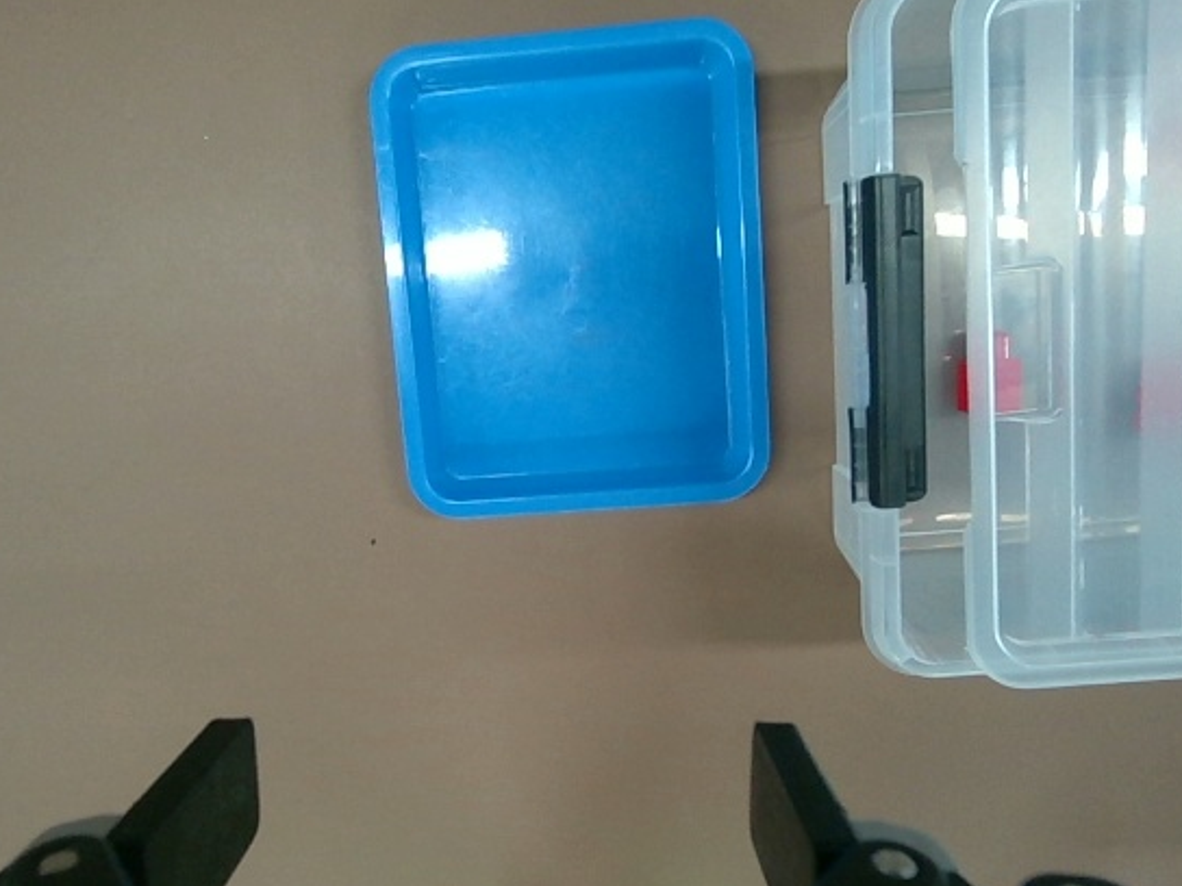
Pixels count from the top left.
I'm about to grab the blue tray near x=566, y=174. How wide is it? Report lengths in inches. No need to be exact. Just the number. -> 10
please estimate depth for the blue tray near x=566, y=174
Report lengths in inches. No need to be exact. Just the number. -> 24
